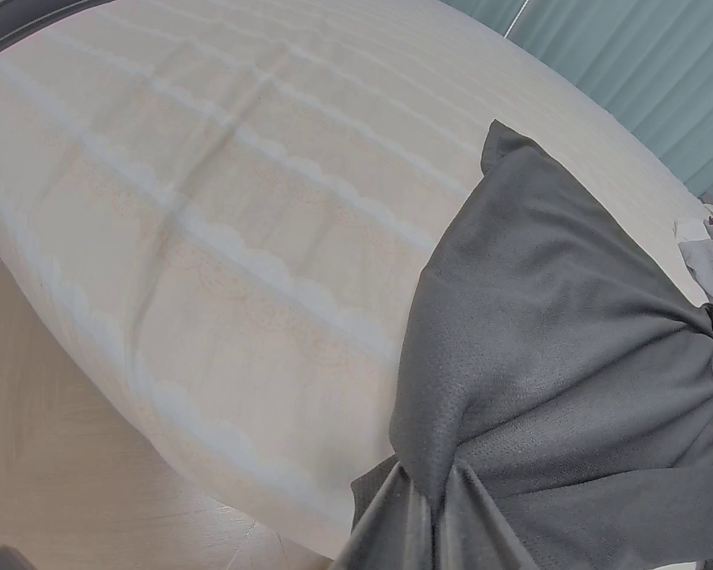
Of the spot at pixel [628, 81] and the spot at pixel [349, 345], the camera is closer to the spot at pixel [349, 345].
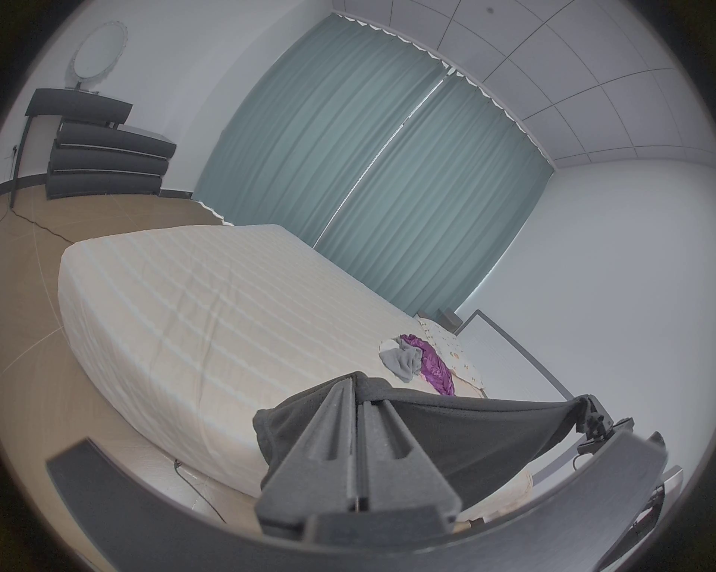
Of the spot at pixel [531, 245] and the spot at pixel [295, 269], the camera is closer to the spot at pixel [295, 269].
